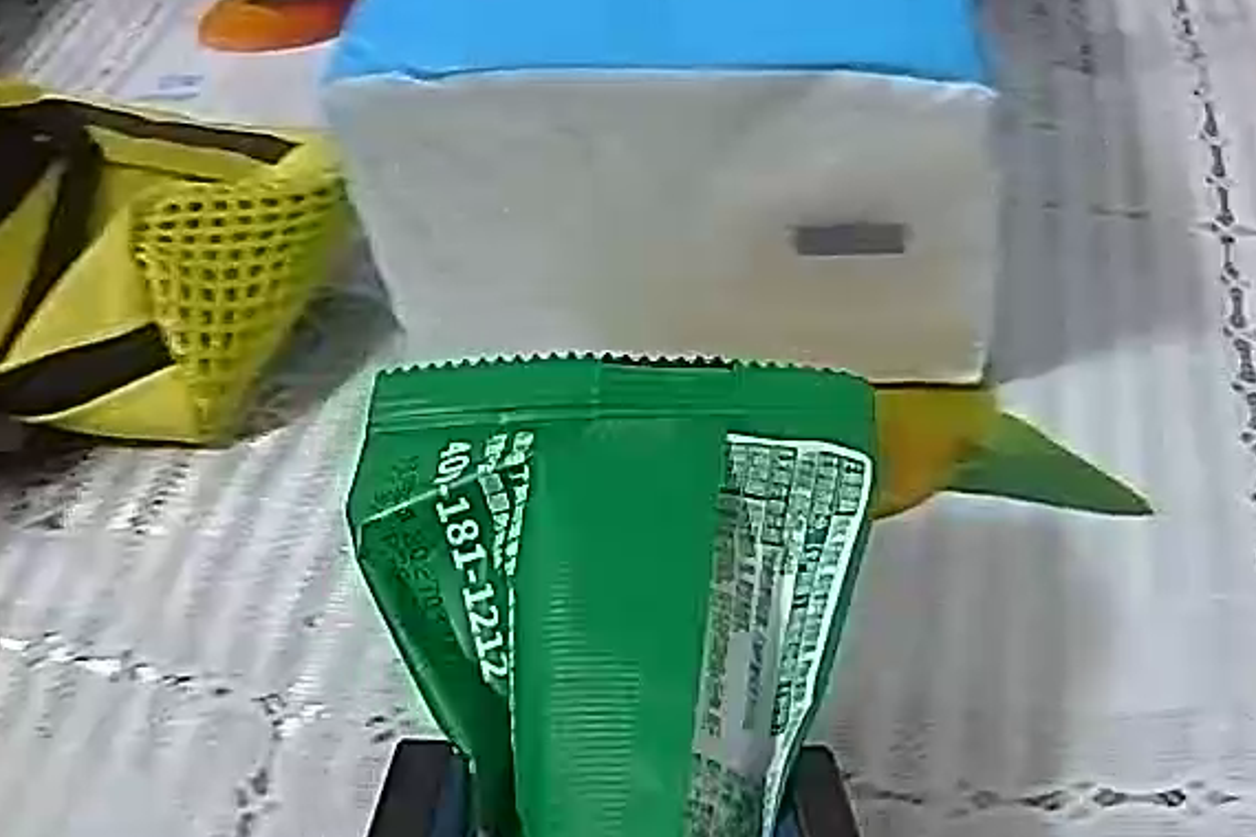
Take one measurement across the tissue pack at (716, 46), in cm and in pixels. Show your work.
Actual size: about 8.5 cm
Edges: (338, 46), (981, 46)
Apparent size = 981 - 338 = 643 px
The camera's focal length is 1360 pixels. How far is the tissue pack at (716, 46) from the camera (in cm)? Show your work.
Distance = focal length * actual size / apparent size = 1360 * 8.5 / 643 = 18.0 cm
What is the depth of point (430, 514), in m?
0.13
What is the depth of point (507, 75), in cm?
16.9
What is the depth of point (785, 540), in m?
0.12
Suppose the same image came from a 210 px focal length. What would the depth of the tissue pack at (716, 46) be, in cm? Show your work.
Distance = focal length * actual size / apparent size = 210 * 8.5 / 643 = 2.8 cm
